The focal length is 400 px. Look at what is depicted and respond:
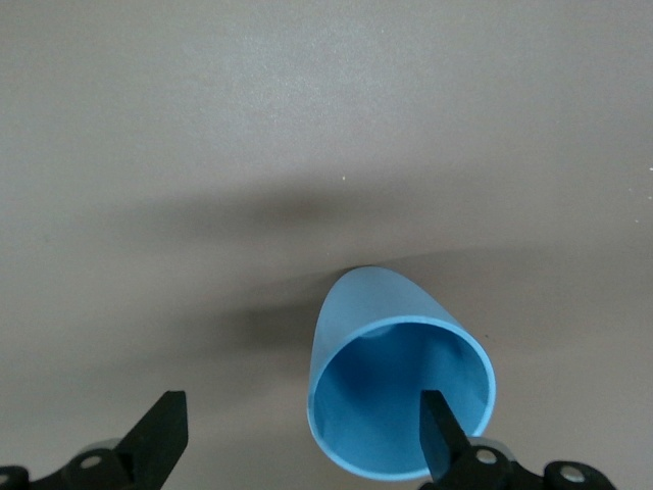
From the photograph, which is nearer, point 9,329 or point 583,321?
point 9,329

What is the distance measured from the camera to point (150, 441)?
4.72 inches

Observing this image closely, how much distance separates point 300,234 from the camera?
0.246 metres

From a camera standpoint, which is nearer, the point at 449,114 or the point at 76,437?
the point at 449,114

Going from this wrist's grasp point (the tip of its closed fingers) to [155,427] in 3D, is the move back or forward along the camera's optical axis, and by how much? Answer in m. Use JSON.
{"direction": "back", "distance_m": 0.040}

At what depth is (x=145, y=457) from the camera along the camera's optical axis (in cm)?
11.7

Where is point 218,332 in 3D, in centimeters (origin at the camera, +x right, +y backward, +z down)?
(-7.3, -26.1, 5.5)

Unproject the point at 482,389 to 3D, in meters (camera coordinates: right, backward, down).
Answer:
(0.067, -0.172, 0.061)

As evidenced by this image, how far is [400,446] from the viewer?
0.190 m

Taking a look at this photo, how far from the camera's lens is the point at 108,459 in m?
0.104

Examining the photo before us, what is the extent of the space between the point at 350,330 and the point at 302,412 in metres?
0.153

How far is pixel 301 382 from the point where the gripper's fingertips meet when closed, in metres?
0.117

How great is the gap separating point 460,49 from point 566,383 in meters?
0.245

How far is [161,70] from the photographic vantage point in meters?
0.215

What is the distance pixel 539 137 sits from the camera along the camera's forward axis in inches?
9.37

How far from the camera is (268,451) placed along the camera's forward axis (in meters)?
0.292

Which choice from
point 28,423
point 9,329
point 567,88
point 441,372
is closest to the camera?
point 441,372

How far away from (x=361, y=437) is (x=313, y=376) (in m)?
0.057

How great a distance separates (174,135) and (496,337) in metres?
0.246

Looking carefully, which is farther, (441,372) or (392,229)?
(392,229)

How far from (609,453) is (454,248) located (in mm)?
224

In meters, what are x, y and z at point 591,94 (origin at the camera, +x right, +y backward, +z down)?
(0.155, -0.233, -0.092)

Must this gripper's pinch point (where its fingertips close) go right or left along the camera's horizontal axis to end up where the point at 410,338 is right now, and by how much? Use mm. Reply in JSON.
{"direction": "right", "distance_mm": 61}

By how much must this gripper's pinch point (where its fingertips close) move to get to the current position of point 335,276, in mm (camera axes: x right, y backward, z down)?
(14, -91, -45)

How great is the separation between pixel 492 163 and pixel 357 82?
0.095m

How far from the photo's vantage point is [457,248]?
255mm

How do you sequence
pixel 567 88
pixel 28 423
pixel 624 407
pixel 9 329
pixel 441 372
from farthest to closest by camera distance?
pixel 624 407 > pixel 28 423 > pixel 9 329 > pixel 567 88 > pixel 441 372
